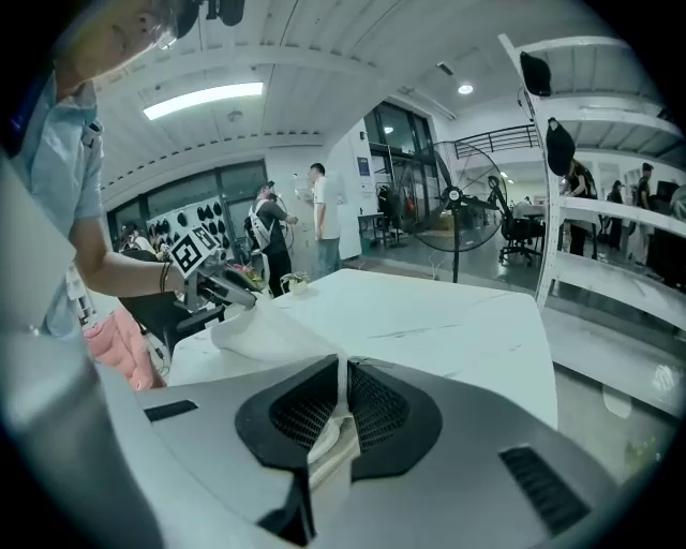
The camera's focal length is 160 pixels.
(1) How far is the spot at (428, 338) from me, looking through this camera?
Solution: Roughly 0.26 meters.
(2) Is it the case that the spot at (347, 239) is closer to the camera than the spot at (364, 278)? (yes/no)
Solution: No.
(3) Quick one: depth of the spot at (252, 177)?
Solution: Roughly 2.67 meters.
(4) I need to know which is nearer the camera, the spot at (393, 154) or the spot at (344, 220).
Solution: The spot at (344, 220).
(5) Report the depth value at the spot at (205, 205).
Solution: Roughly 2.35 meters.
